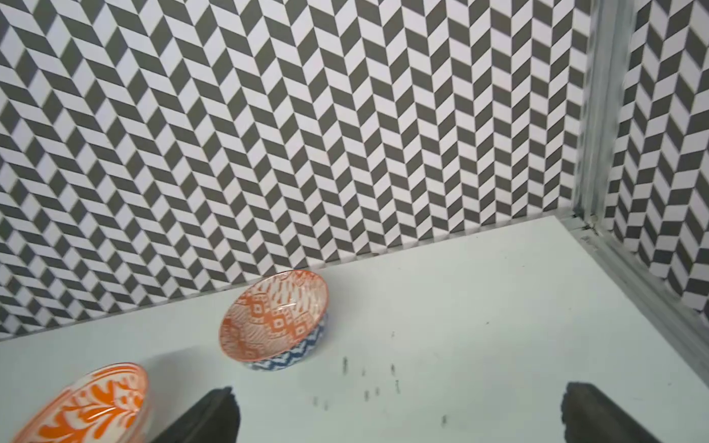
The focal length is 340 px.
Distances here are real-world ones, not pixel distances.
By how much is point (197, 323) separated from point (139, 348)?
2.83 inches

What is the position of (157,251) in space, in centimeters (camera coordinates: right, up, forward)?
(-28.1, -3.9, 51.2)

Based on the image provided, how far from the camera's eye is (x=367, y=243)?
20.55 inches

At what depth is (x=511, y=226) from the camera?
46.9 cm

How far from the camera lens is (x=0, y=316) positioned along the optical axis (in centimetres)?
53.9

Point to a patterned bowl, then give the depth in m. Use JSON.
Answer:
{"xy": [273, 325], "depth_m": 0.421}

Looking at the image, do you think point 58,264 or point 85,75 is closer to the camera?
point 85,75

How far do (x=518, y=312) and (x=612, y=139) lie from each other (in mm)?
253

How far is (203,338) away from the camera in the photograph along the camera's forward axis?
1.469 feet

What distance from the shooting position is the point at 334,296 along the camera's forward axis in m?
0.450

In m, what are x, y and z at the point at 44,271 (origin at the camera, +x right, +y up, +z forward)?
(-0.432, -0.064, 0.511)

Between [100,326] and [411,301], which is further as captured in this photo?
[100,326]

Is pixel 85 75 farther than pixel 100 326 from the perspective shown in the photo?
No

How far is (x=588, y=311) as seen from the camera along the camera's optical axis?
33.6cm

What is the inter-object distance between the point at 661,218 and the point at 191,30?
1.828 feet

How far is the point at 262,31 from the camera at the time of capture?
37.2cm

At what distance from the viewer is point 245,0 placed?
0.356 metres

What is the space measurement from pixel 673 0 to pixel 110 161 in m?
0.635
